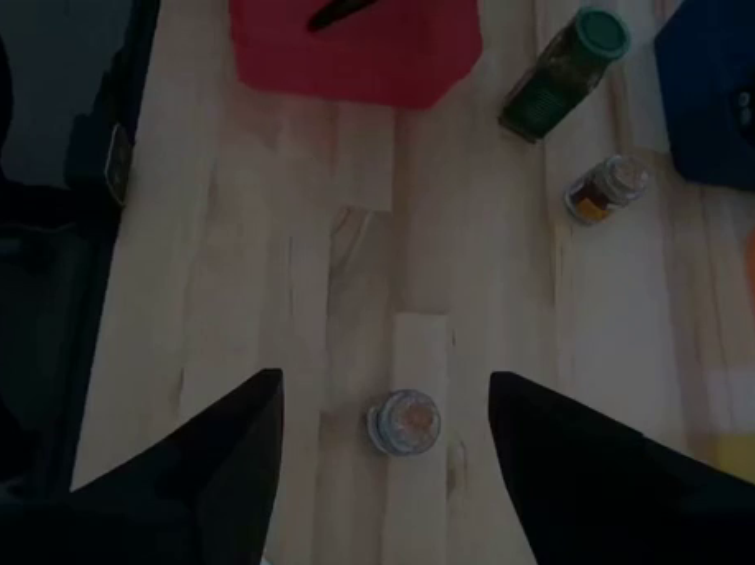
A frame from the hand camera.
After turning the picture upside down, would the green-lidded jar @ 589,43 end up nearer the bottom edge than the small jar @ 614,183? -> yes
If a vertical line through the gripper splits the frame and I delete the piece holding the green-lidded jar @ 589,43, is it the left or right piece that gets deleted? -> right
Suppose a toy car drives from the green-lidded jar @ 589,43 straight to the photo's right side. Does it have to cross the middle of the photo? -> no
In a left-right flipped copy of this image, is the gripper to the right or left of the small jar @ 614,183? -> right
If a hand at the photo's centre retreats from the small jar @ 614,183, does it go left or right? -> left
